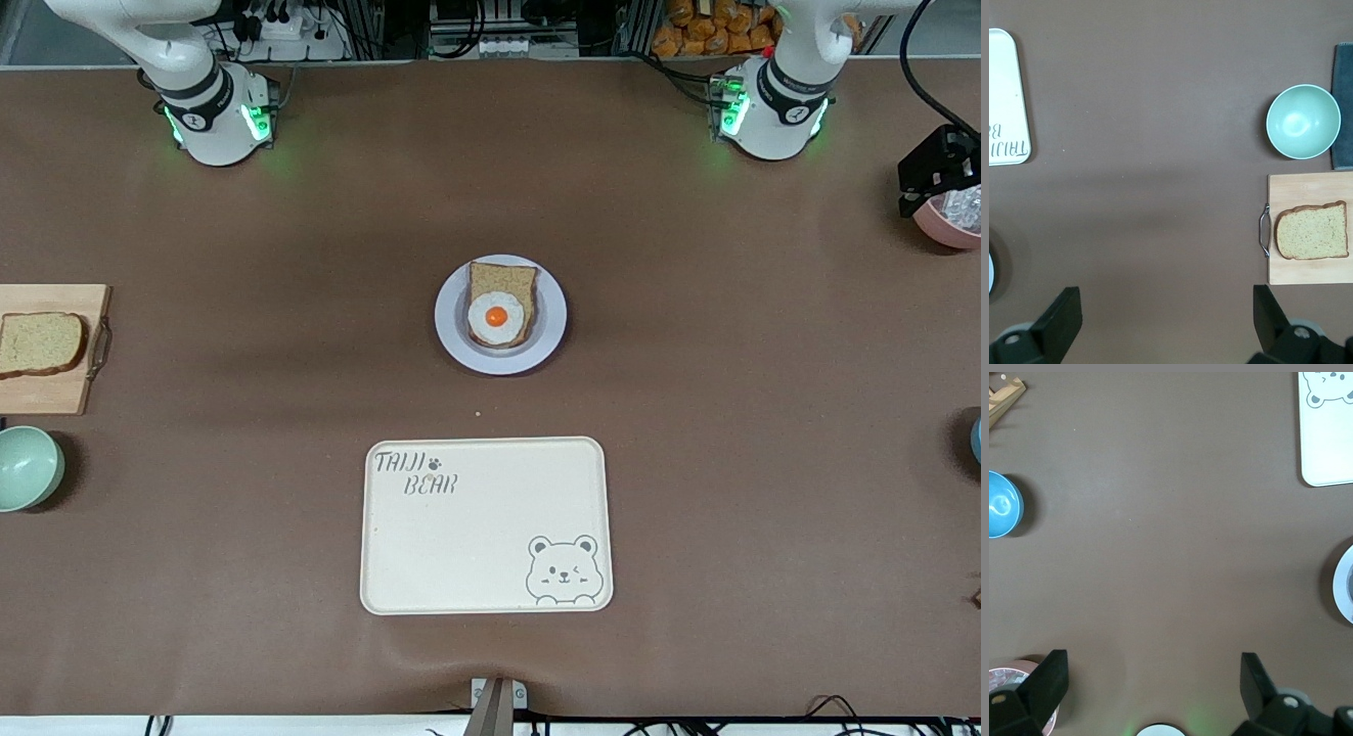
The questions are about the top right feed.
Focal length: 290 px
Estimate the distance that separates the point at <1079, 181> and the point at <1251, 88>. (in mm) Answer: roughly 401 millimetres
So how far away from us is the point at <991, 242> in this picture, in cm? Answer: Close to 67.4 centimetres.
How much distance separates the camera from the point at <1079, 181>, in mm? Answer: Close to 631 millimetres.
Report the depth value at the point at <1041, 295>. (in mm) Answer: 681 millimetres or so.
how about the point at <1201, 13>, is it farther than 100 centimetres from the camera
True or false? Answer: false
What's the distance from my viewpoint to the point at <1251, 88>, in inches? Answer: Roughly 22.4 inches.
